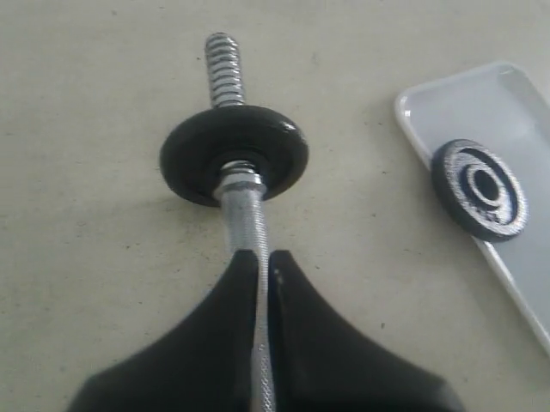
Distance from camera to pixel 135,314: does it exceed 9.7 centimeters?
yes

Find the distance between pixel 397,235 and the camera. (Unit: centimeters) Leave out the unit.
30.0

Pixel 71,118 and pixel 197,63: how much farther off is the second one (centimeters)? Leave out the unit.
4.6

